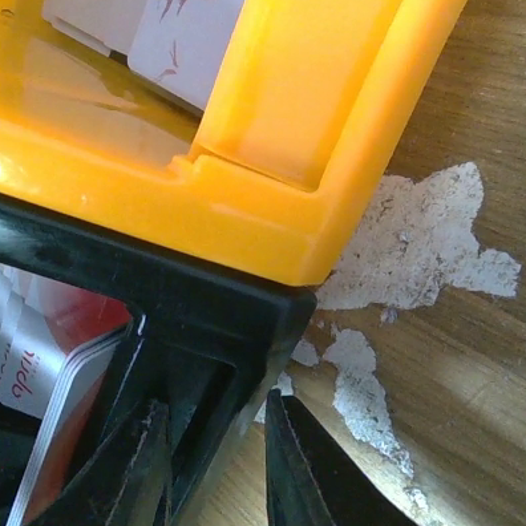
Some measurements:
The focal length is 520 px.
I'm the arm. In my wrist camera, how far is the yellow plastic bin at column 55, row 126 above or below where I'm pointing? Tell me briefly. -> The yellow plastic bin at column 55, row 126 is 2.2 inches up.
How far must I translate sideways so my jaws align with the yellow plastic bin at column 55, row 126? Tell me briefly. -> Approximately 0.9 inches left.
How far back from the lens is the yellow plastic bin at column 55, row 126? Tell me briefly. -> I'd estimate 2.9 inches.
